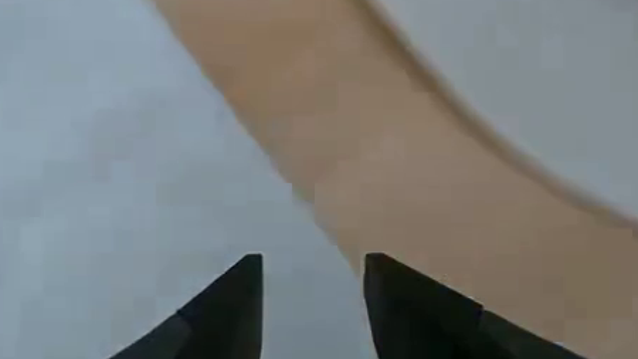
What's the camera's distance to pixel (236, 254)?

0.143 m

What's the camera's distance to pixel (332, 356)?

0.140 m

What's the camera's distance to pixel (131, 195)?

0.143 m

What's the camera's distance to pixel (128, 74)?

0.150 m

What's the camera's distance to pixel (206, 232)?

0.143 m

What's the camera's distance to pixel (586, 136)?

0.161 m

